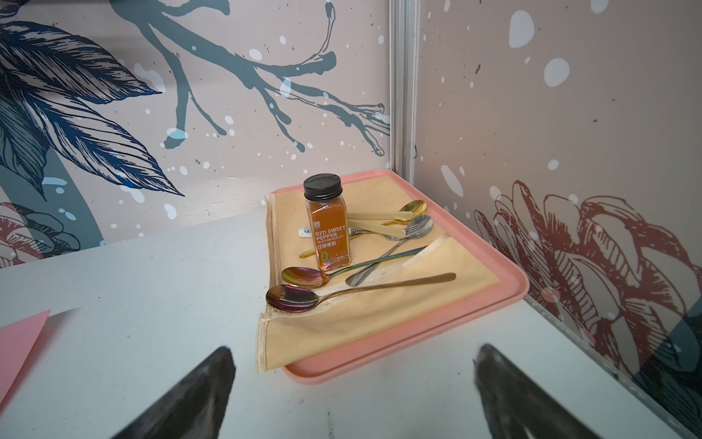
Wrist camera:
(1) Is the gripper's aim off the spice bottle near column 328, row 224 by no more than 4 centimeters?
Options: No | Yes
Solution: No
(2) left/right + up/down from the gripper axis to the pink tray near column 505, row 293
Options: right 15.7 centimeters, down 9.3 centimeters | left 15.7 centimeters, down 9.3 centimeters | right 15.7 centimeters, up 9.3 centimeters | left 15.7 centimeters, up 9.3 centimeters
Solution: right 15.7 centimeters, down 9.3 centimeters
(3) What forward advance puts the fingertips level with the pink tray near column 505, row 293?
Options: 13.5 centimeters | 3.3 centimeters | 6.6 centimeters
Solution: 13.5 centimeters
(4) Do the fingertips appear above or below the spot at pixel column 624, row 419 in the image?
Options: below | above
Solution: above
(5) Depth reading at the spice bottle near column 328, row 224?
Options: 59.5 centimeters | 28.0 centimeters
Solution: 28.0 centimeters
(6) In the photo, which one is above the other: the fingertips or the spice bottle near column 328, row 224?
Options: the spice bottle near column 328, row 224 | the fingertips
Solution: the spice bottle near column 328, row 224
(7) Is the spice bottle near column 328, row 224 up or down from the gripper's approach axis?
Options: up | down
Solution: down
